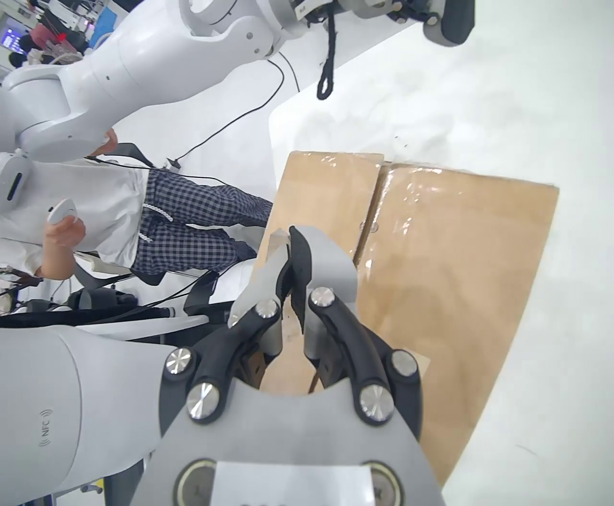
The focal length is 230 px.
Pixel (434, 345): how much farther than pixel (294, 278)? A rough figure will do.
2 inches
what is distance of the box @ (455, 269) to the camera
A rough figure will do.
6 inches
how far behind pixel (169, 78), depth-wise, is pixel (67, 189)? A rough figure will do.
15 inches
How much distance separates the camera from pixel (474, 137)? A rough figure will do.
12 inches
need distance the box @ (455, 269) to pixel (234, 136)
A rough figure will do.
61 inches
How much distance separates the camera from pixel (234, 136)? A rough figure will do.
57 inches
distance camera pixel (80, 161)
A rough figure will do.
26 inches
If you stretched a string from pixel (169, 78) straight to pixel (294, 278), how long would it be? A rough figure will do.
11 inches
